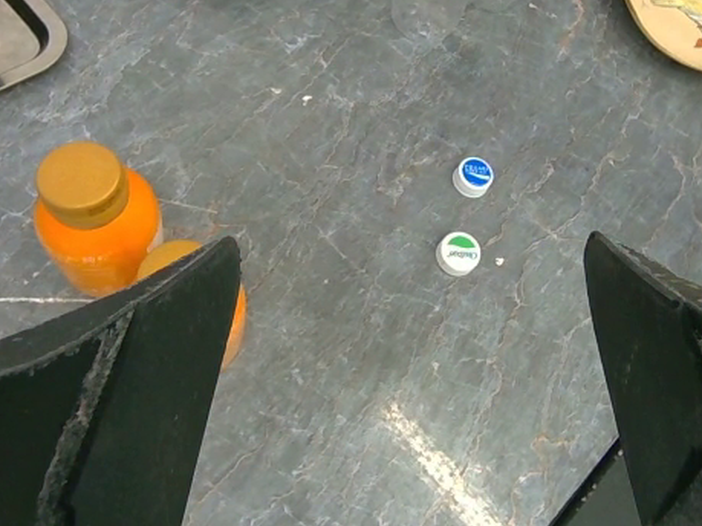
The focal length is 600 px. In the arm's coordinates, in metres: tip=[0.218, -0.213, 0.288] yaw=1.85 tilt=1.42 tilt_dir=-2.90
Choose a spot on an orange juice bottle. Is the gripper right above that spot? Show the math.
Orange juice bottle: pixel (98, 219)
Spot straight below the gripper: (308, 421)
Offset right in the image: about -0.124 m
Offset up in the image: about 0.077 m
Image right, in the arm's axes = (cos(yaw), sin(yaw)) = (cos(1.85), sin(1.85)) = (-0.276, 0.961)
Image up, in the arm's axes = (-sin(yaw), cos(yaw)) = (-0.961, -0.276)
Move = offset right * image right + offset up * image up = -0.124 * (-0.276, 0.961) + 0.077 * (-0.961, -0.276) = (-0.040, -0.140) m
New position = tip + move = (0.218, -0.213) + (-0.040, -0.140) = (0.178, -0.353) m
Distance to move = sqrt((-0.040)^2 + (-0.140)^2) = 0.146 m
Lined up (within 0.02 m)? 0.146 >= 0.02, so no
